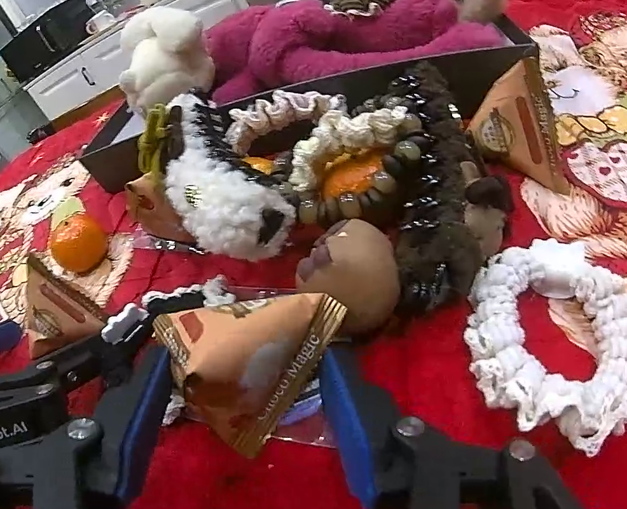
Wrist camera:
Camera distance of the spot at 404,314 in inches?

5 inches

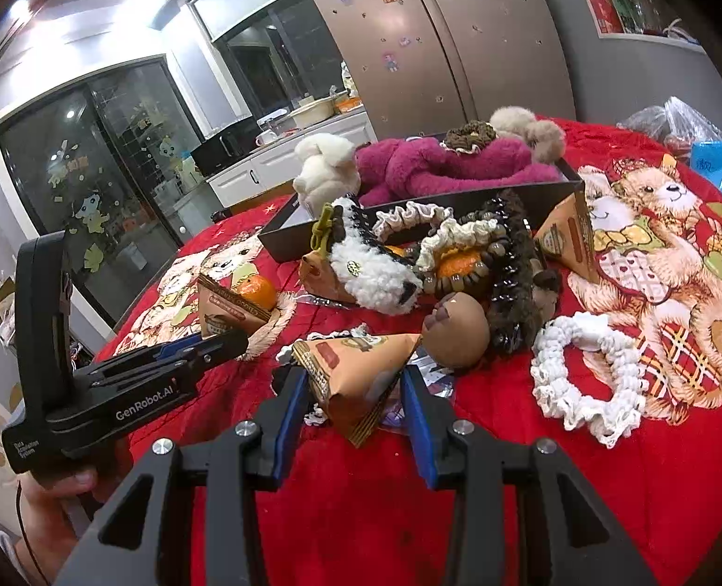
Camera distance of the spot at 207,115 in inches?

70 inches

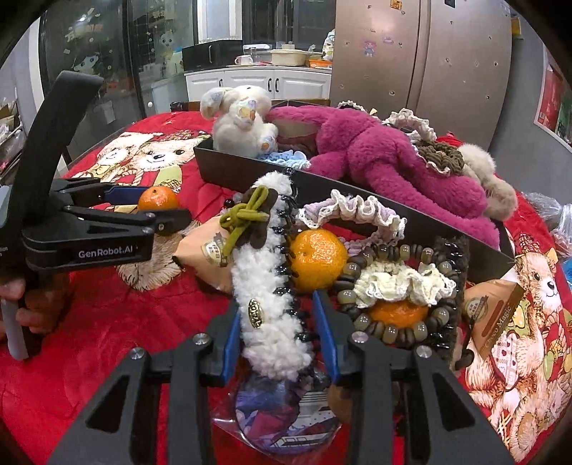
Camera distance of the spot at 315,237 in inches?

5 inches

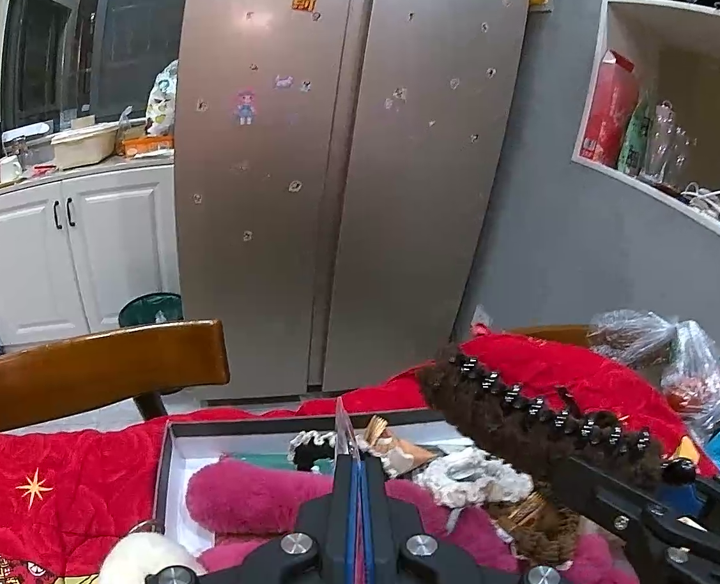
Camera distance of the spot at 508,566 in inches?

6 inches

